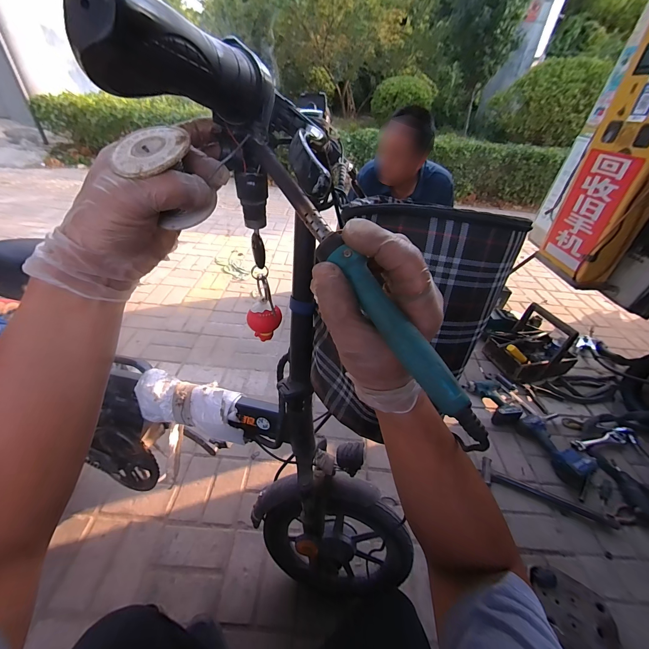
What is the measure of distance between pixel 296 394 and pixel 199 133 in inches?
15.73

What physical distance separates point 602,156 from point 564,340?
2.538ft

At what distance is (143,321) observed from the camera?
4.774 ft

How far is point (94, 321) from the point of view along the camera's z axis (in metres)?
0.225

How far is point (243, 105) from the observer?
0.206 metres

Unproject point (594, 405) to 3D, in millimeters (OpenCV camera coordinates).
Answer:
(1109, 335, 1208)

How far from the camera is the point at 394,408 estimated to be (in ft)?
0.731

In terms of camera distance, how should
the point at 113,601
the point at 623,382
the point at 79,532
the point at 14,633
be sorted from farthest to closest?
1. the point at 623,382
2. the point at 79,532
3. the point at 113,601
4. the point at 14,633

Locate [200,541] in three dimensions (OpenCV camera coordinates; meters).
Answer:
(-0.343, 0.598, 0.811)

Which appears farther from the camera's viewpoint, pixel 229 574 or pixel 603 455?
pixel 603 455

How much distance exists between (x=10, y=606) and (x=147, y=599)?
73.3cm

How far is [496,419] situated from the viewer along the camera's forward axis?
1149mm

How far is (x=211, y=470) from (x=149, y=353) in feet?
2.062

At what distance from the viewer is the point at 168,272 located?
182.9 cm

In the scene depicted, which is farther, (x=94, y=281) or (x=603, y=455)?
(x=603, y=455)

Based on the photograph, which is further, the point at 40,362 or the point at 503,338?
the point at 503,338

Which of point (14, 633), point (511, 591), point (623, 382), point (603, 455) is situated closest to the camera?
point (14, 633)

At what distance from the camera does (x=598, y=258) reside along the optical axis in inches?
48.26

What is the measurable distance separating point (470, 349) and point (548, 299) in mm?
1862

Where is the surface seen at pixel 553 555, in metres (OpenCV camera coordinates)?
(0.673, 0.679, 0.863)

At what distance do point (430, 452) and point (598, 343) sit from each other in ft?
5.452

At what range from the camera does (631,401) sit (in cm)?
121.8

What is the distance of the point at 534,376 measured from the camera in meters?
1.288
